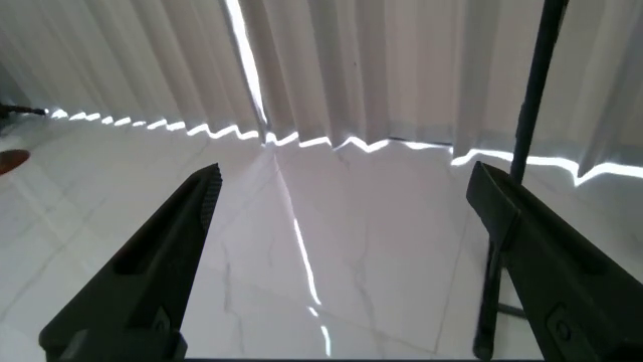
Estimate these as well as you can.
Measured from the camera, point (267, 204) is 4 ft away.
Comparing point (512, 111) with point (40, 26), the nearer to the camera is point (512, 111).
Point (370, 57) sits 4 ft from the camera.
